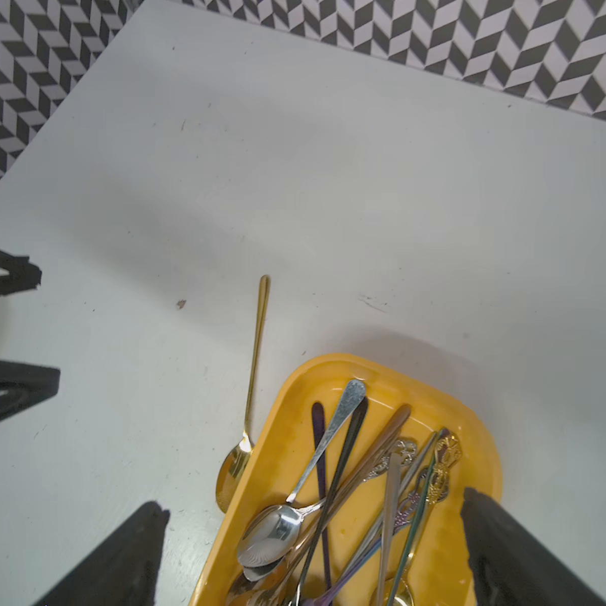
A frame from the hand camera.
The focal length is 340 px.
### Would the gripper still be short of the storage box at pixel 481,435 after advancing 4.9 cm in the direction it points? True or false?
true

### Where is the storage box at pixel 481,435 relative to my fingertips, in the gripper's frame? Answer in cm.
12.9 cm to the right, 8.4 cm down, 11.4 cm forward

